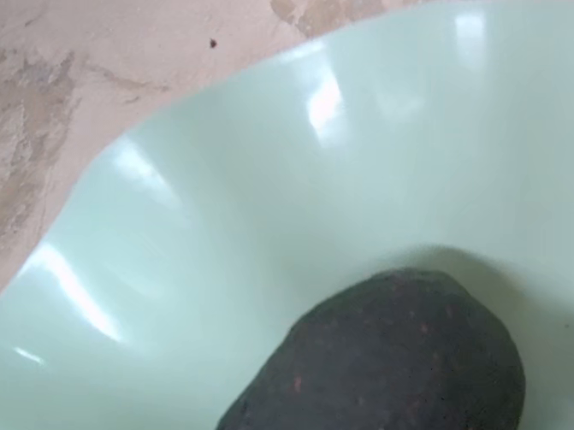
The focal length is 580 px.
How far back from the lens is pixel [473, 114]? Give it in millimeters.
114 millimeters.
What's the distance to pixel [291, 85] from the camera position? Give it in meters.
0.132 meters.
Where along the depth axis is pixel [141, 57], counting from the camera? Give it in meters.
0.269 meters.
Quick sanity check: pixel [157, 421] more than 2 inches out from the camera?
Yes.
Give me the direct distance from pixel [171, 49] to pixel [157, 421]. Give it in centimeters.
15.2 centimeters.
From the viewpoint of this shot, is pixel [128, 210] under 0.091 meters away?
No.
